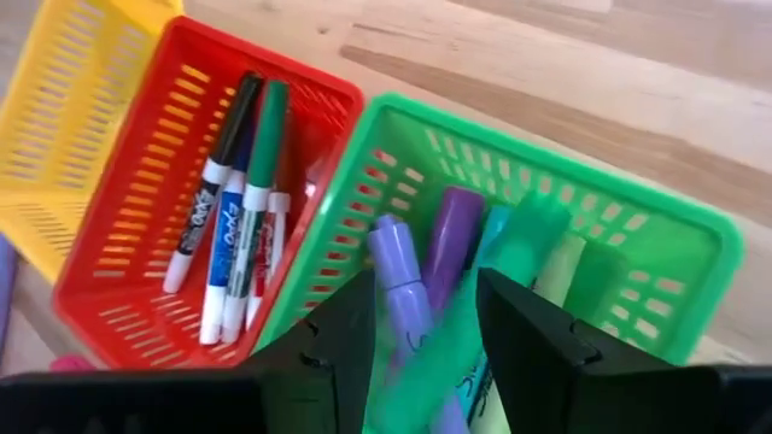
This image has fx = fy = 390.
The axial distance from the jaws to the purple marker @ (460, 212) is forty-three millimetres.
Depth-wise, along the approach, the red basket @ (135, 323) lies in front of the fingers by sixty-six millimetres.
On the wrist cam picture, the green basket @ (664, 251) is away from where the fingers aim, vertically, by eight millimetres up.
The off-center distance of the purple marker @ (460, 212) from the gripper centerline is fifteen millimetres right.
